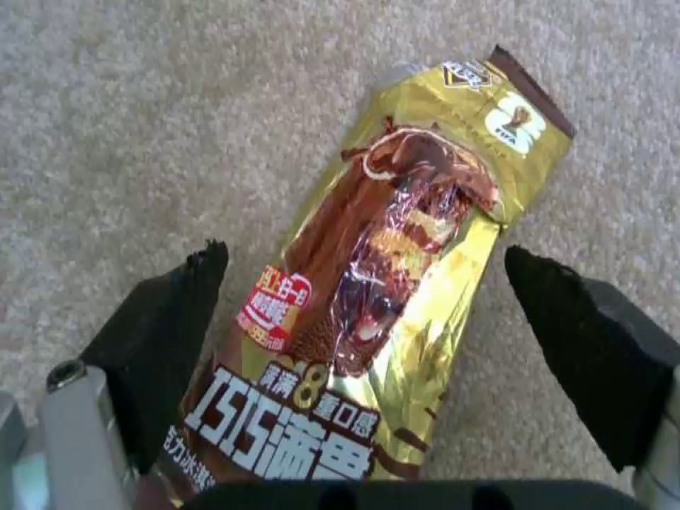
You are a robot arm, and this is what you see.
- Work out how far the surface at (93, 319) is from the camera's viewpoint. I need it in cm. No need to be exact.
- 12 centimetres
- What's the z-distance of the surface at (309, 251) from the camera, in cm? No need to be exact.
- 11 centimetres
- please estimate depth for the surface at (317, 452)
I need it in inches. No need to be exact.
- 4 inches
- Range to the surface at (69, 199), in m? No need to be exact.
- 0.13 metres
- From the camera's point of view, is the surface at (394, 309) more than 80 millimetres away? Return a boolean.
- True
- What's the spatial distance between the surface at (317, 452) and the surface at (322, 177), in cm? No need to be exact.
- 7 centimetres
